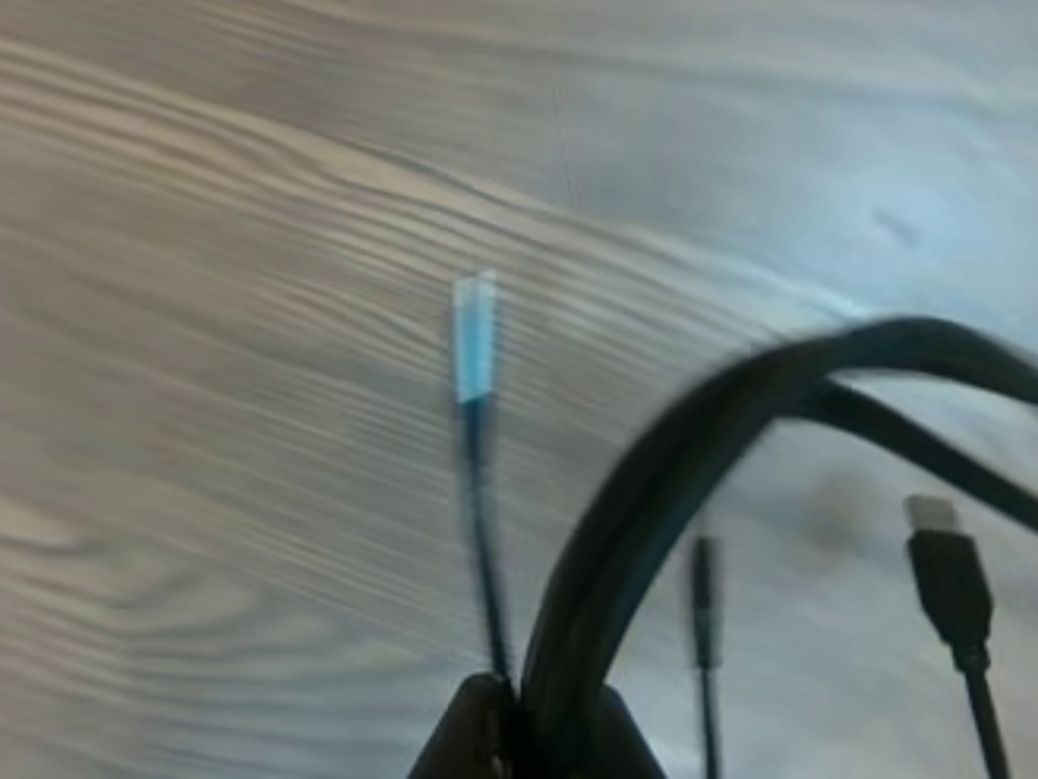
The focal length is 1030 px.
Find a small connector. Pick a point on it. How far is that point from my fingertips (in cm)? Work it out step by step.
Where the fingertips would meet: at (542, 733), depth ≈ 9.5 cm
Small connector: at (951, 585), depth ≈ 34.4 cm
Ahead = object depth - fingertip depth = 34.4 - 9.5 = 24.9 cm
Right of the fingertips ≈ 13.5 cm
Down from the fingertips ≈ 3.8 cm
Total distance = √(ahead² + right² + down²) = √(24.9² + 13.5² + 3.8²) = 28.6 cm
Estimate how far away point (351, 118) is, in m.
0.357
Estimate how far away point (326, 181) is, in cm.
35.8
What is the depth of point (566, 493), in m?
0.354
